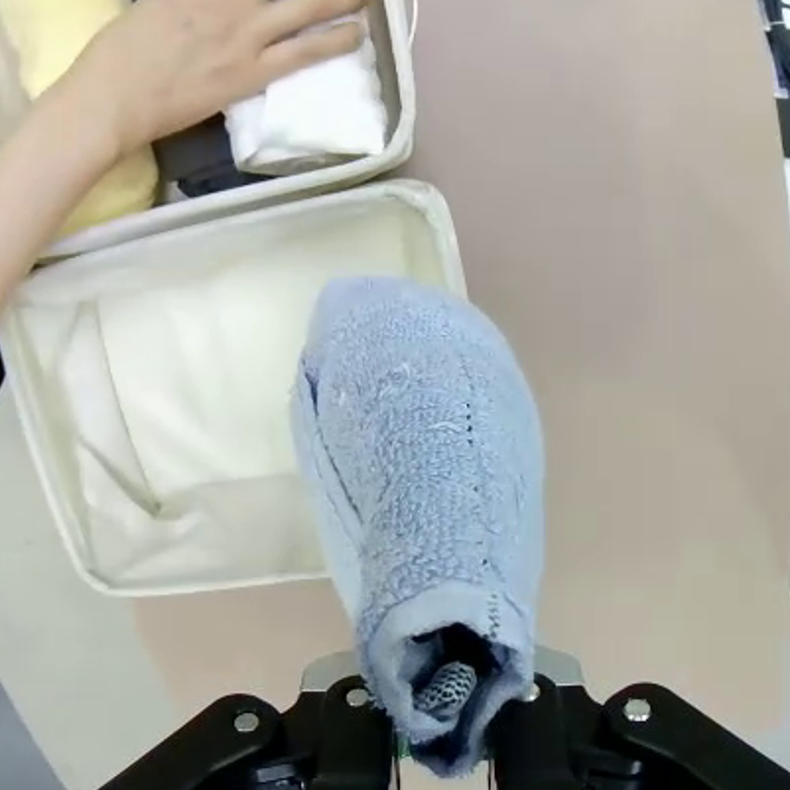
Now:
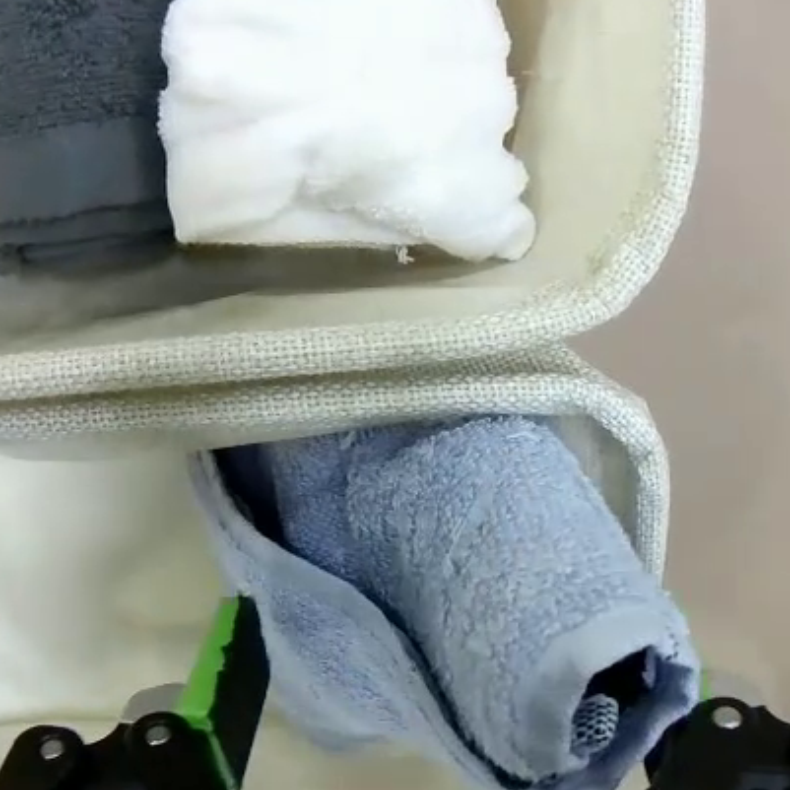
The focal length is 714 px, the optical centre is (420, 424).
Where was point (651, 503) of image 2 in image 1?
[441, 227]
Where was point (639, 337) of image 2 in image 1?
[532, 212]
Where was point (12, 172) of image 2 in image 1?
[192, 153]
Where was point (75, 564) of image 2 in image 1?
[229, 374]
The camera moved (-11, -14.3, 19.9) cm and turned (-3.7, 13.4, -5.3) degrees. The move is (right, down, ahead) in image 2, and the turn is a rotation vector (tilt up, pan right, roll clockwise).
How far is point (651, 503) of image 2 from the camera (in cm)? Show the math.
Match in image 1: (441, 227)
Lens distortion: too large to triangulate
Depth: about 14.5 cm
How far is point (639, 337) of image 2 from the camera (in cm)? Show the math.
Match in image 1: (532, 212)
Lens distortion: small
Without the rotation = (532, 212) rotated by (3.7, -13.4, 5.3) degrees = (386, 167)
Disparity in x = 386 - 639 = -253 px
Pixels from centre = 386 - 420 = -34 px
Depth = (focal length * move right - pixels from centre * move ahead) / disparity = (714 * (-11) - (-34) * 19.9) / (-253) = (-7854 - (-676.6)) / (-253) = -7177.4 / (-253) = 28.4 cm
